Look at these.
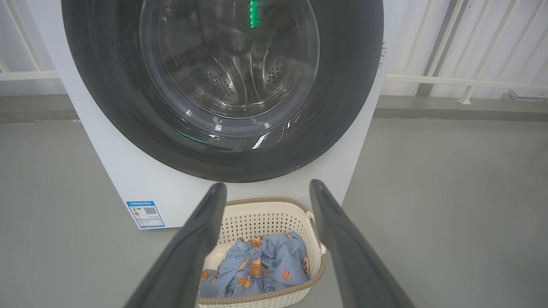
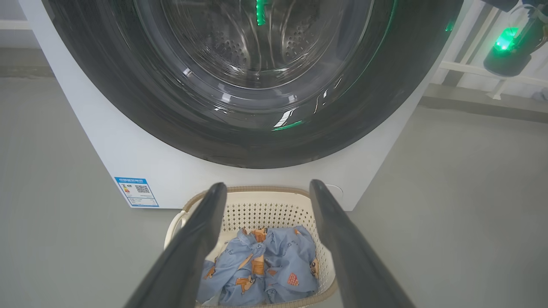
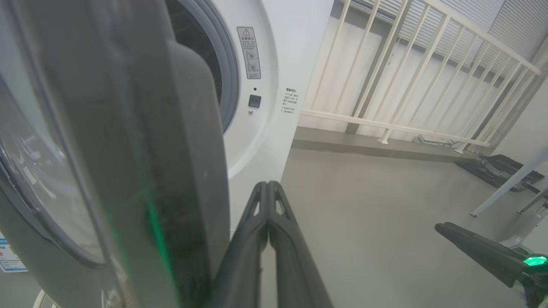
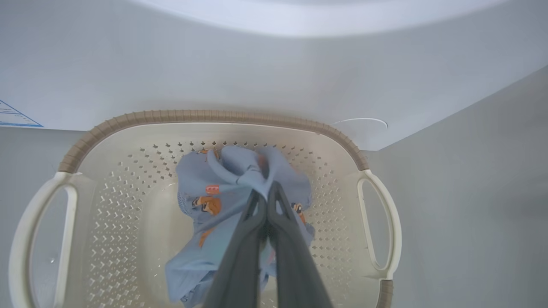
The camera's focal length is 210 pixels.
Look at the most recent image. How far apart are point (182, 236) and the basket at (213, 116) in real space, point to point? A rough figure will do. 17 cm
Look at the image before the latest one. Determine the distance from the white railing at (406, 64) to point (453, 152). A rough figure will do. 94 cm
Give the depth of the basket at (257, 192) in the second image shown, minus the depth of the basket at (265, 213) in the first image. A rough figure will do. -8 cm
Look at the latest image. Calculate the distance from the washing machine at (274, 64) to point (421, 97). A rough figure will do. 18 cm
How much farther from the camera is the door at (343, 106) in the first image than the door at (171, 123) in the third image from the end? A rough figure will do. 6 cm
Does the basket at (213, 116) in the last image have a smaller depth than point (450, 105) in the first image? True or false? true
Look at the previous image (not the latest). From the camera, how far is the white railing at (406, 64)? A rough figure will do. 130 cm
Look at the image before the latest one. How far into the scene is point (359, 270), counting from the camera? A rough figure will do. 65 cm
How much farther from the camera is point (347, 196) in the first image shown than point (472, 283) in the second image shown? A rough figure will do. 27 cm
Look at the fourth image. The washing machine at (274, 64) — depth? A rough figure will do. 17 cm
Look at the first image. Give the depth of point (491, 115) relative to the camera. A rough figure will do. 122 cm
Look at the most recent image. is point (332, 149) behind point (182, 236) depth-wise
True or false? false
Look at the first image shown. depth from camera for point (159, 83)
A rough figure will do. 38 cm
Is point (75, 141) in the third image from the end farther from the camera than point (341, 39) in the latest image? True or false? true
